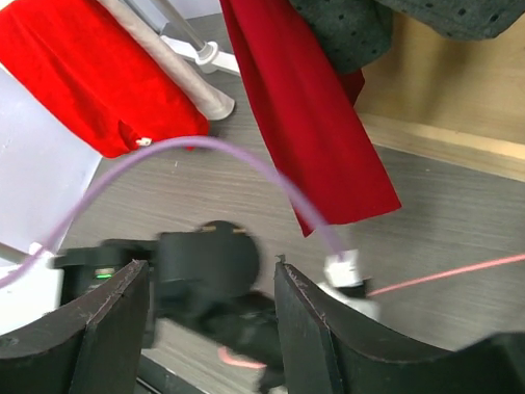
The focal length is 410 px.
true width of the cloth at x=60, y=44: 11 inches
